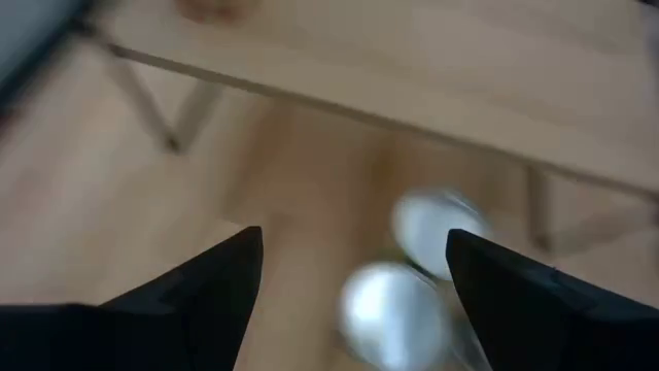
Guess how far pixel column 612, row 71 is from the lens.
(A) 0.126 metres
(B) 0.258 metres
B
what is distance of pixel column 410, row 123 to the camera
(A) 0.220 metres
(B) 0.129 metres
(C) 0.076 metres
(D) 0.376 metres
A
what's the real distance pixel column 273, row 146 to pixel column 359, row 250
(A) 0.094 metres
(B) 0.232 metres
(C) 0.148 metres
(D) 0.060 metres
C
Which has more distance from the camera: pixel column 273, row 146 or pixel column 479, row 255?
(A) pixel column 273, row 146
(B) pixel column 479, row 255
A
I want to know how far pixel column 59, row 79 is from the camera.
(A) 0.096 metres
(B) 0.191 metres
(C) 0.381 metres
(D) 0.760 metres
C
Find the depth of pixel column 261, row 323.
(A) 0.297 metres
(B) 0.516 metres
A
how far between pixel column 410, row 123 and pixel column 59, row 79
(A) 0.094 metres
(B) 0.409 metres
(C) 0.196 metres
B
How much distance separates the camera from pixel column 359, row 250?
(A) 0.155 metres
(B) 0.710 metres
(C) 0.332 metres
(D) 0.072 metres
C
